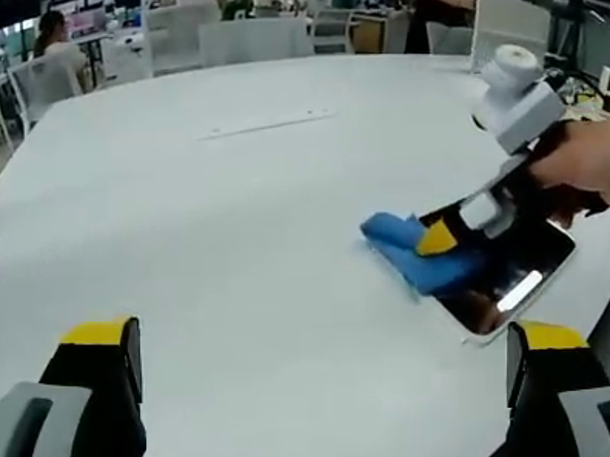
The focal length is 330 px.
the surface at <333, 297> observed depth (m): 0.302
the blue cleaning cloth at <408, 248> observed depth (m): 0.307
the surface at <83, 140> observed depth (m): 0.622
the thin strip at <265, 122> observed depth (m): 0.641
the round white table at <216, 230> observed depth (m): 0.379
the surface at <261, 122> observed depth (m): 0.641
